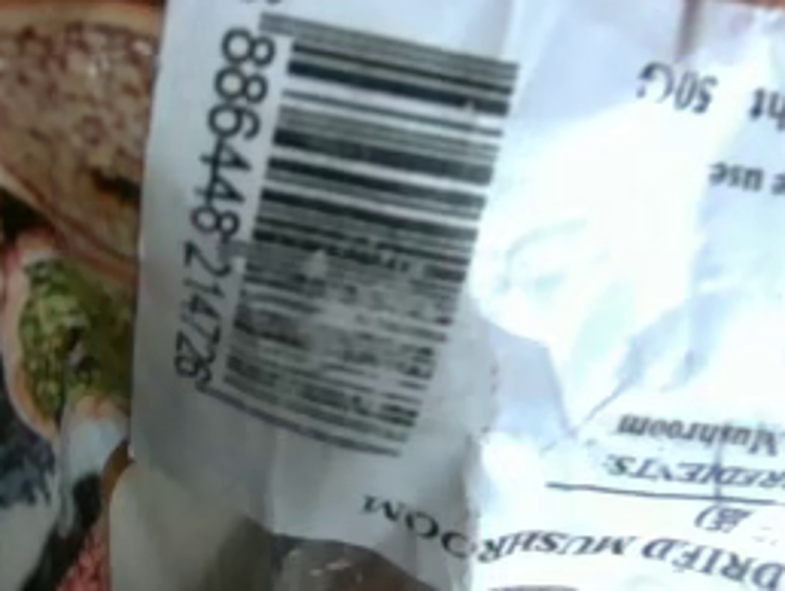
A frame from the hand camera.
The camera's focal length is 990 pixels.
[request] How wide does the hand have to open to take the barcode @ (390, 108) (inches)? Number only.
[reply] 0.6
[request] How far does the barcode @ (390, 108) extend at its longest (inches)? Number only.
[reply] 1.2
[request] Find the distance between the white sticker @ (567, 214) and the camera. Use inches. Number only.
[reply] 2.7
